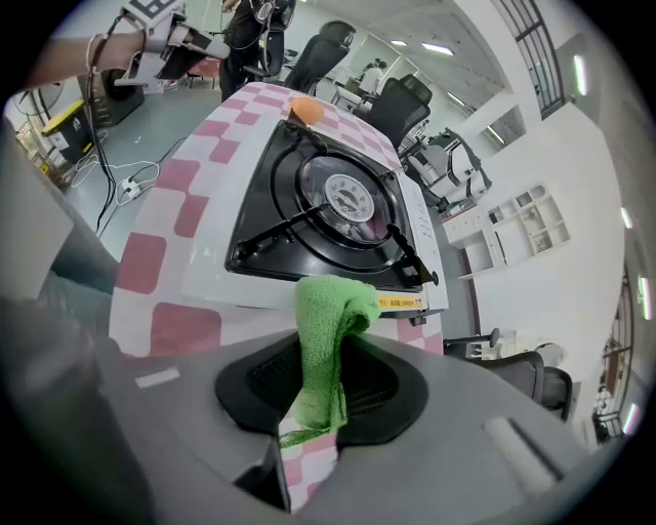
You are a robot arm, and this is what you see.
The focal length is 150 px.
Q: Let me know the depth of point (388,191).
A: about 7.9in
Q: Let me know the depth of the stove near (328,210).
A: about 6.2in
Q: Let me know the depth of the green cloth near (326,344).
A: about 3.1in
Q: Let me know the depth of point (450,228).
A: about 87.6in
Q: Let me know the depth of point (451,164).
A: about 62.1in
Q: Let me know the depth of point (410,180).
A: about 10.9in
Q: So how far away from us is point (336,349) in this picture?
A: about 3.2in
